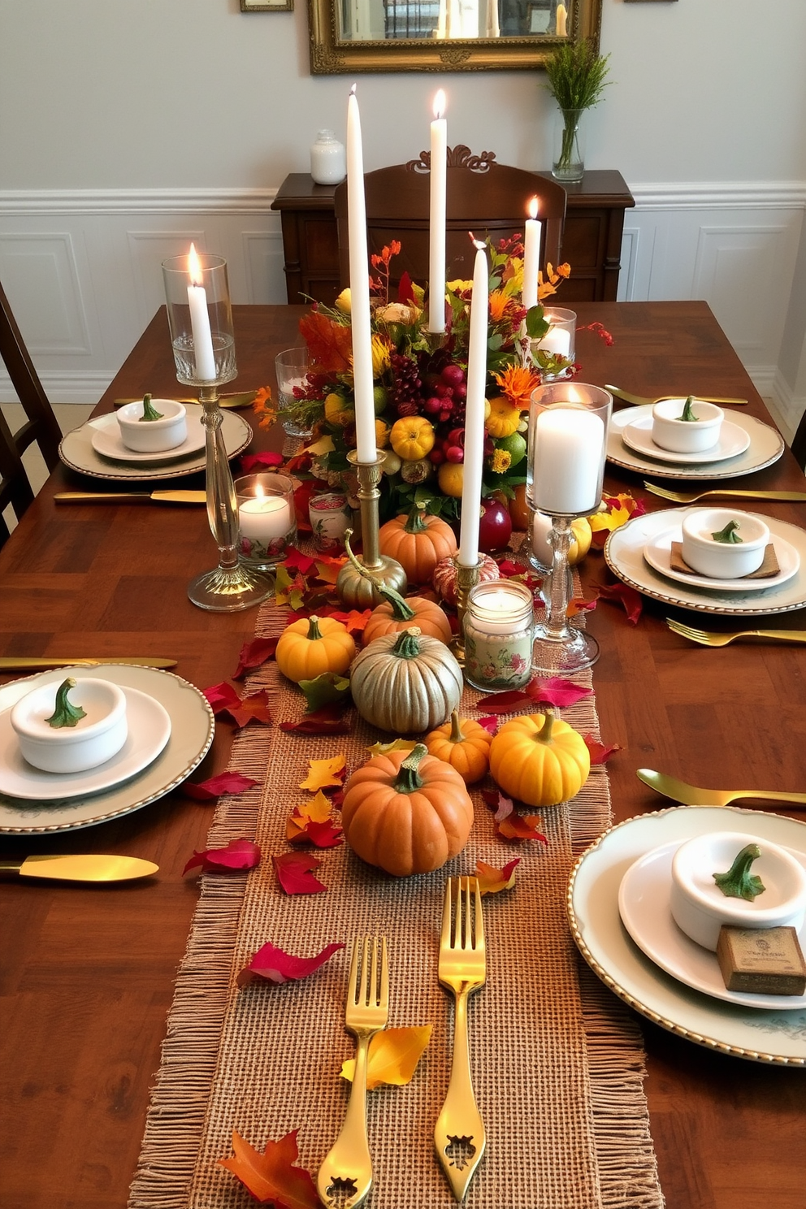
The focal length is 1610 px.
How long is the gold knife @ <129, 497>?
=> approximately 0.18 metres
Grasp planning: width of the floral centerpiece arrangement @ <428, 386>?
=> approximately 0.35 metres
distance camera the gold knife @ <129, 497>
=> approximately 1.88 metres
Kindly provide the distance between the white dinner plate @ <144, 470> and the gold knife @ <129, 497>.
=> approximately 0.06 metres
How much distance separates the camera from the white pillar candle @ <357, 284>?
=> approximately 1.44 metres
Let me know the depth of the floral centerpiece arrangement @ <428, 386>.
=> approximately 1.66 metres
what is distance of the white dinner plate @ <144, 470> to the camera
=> approximately 1.93 metres
